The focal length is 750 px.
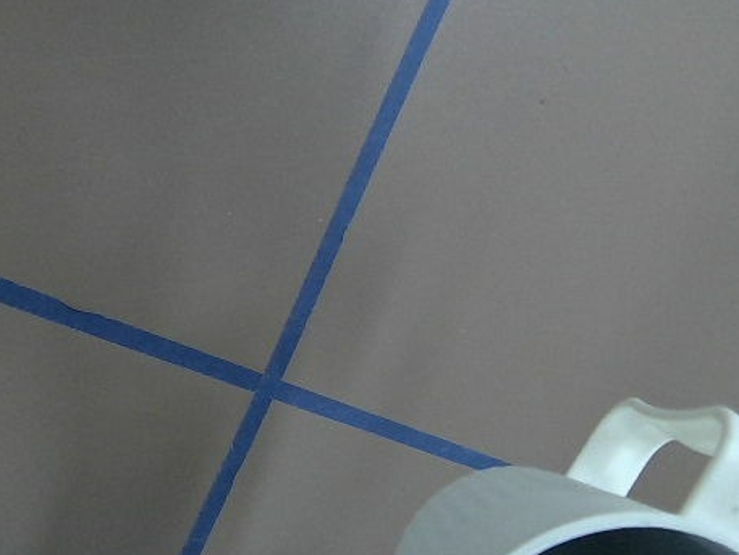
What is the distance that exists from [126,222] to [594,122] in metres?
0.243

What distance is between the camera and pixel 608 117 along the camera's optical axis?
1.325ft

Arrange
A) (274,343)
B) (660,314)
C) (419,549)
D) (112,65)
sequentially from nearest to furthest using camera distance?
(419,549) < (112,65) < (274,343) < (660,314)

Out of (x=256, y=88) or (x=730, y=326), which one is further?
(x=730, y=326)

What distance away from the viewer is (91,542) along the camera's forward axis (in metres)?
0.341

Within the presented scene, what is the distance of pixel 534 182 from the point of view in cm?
39.4

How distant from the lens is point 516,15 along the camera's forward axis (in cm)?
37.2

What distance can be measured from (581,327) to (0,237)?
297 millimetres

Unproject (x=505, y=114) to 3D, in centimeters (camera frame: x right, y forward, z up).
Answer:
(6.8, 38.0, 8.2)

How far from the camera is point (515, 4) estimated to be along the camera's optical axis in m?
0.371

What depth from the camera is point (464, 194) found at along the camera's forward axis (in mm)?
380

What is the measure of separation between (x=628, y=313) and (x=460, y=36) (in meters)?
0.187

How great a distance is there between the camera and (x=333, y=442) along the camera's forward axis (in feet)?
1.242

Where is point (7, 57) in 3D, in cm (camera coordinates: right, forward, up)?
(-14.0, 29.3, 8.5)

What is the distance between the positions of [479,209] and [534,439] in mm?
139

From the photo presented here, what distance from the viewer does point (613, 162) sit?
41.1cm

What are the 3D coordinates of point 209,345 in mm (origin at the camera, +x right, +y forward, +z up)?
(-74, 345, -31)

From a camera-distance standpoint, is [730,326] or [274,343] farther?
[730,326]

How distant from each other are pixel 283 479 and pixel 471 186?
0.174m

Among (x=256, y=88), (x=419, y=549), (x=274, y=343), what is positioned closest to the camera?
(x=419, y=549)

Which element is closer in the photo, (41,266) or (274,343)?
(41,266)

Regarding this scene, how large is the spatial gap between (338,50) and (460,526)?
0.796 feet

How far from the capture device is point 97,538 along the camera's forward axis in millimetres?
342
